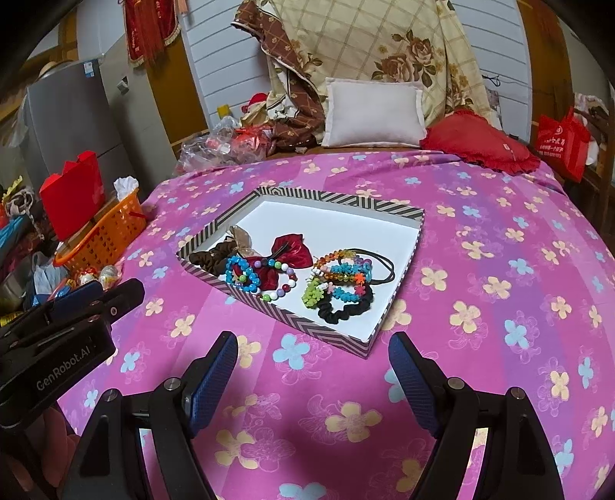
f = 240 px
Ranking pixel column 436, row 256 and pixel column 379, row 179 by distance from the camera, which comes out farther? pixel column 379, row 179
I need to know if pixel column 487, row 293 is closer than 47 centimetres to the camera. Yes
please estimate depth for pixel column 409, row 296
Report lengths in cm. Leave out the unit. 25.3
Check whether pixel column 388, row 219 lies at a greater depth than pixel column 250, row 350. Yes
